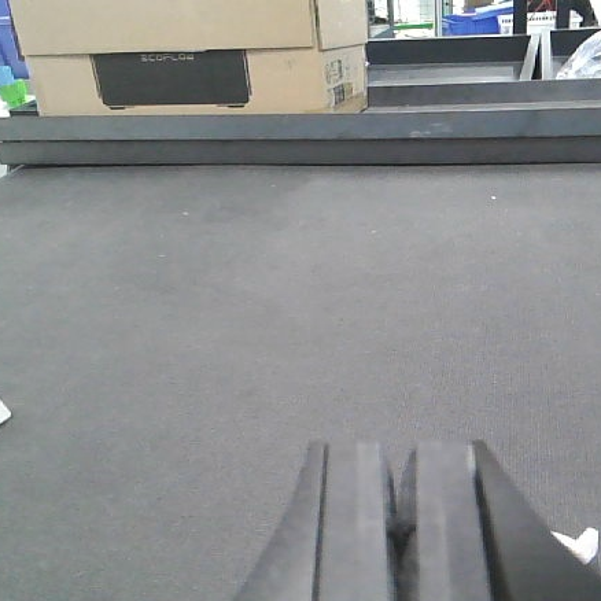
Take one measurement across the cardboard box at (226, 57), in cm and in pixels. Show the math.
Physical span ≈ 50.3 cm
Opposite edges: (26, 57), (365, 57)
Span in the image = 365 - 26 = 339 px
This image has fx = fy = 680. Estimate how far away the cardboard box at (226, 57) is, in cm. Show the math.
Distance from the camera = focal length × physical span / span in the image = 680 × 50.3 / 339 = 100.9 cm
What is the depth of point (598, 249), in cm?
72.1
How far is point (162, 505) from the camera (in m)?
0.471
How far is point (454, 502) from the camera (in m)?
0.097
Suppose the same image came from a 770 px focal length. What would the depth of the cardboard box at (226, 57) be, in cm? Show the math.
Distance from the camera = focal length × physical span / span in the image = 770 × 50.3 / 339 = 114.3 cm
